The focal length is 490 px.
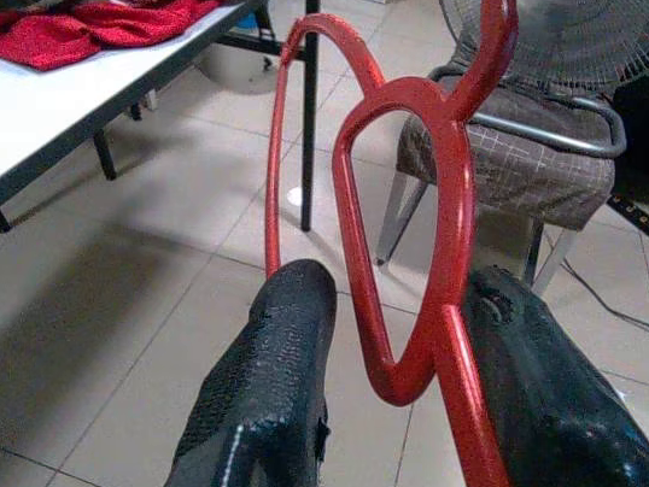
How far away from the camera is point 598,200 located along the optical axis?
87.8 centimetres

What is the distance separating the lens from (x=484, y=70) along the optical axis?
7.7 cm

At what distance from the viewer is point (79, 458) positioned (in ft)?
2.868

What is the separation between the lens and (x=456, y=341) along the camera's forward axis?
2.90 inches

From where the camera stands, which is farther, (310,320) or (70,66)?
(70,66)

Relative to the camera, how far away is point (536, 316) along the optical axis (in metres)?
0.070

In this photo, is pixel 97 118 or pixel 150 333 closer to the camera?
pixel 97 118

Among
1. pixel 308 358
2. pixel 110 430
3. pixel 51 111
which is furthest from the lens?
pixel 110 430

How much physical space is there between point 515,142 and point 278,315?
0.931 meters

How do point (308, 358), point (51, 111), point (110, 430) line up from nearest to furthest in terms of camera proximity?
point (308, 358), point (51, 111), point (110, 430)

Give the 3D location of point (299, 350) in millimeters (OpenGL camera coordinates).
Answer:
(-3, -15, -67)

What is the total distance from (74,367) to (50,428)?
0.405ft

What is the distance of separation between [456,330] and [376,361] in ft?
0.089

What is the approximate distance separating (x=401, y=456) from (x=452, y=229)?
899mm

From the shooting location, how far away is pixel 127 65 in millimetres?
386

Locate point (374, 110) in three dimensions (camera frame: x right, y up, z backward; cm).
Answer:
(1.1, 3.0, -11.0)

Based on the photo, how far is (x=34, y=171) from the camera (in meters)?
0.309

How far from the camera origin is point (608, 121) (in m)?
0.984

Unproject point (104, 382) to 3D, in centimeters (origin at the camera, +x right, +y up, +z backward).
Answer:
(-42.0, -26.7, -96.6)

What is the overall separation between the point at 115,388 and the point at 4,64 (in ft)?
2.380

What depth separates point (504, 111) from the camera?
3.175 ft

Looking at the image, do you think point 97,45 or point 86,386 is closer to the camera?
point 97,45

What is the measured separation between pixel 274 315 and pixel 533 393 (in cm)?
3.6
